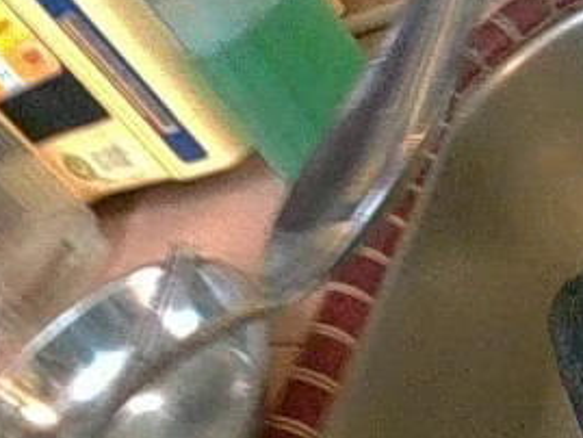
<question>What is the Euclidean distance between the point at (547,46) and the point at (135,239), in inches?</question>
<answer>8.5 inches</answer>
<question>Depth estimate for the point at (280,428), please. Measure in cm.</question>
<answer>29.0 centimeters</answer>
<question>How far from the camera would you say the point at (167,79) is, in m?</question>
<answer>0.363 meters</answer>
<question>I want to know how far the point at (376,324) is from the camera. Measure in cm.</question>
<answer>32.1 centimeters</answer>
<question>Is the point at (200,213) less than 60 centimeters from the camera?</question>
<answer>yes</answer>
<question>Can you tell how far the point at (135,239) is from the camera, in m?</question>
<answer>0.446 meters</answer>
